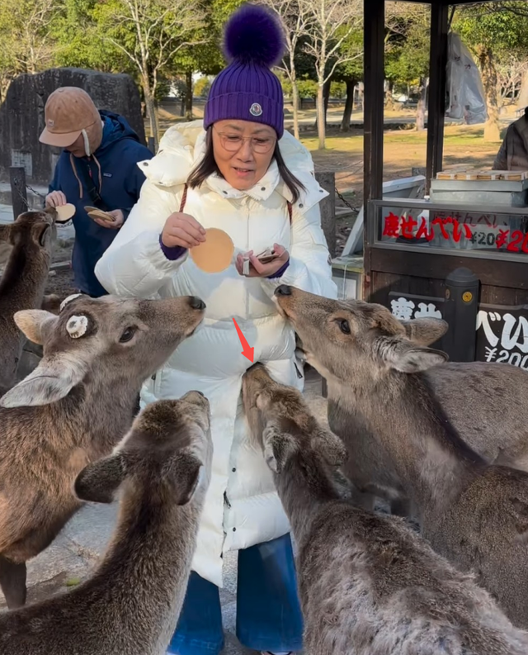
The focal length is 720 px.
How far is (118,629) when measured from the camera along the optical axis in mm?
2586

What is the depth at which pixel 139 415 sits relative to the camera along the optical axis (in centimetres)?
313

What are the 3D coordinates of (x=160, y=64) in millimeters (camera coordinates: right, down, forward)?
(-4787, -12129, 33281)

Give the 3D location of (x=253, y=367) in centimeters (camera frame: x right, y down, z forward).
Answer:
(-5, 20, 353)

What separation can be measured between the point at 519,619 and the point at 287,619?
1128mm

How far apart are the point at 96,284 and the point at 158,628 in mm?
3358

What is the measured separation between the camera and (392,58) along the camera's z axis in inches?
569

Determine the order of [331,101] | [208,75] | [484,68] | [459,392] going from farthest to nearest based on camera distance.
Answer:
1. [331,101]
2. [208,75]
3. [484,68]
4. [459,392]

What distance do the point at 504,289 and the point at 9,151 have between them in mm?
15190

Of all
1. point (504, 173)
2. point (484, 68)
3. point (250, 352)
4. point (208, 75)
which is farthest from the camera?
point (208, 75)

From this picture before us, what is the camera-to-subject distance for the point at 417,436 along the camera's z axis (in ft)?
12.0

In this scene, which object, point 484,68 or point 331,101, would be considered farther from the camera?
point 331,101

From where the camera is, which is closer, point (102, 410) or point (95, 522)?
point (102, 410)

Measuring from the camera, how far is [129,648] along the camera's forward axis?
102 inches

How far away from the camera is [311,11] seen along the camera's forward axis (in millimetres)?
30641

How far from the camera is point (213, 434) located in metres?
3.43

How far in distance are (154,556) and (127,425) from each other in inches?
38.6

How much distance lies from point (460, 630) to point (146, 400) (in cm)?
192

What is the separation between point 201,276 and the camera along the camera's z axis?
3.45m

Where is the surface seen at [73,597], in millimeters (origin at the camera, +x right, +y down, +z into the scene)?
(-691, 976, 2605)

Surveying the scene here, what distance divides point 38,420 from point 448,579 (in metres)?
2.09

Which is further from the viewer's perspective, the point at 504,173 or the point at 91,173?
the point at 504,173

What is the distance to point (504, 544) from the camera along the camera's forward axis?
3217 millimetres
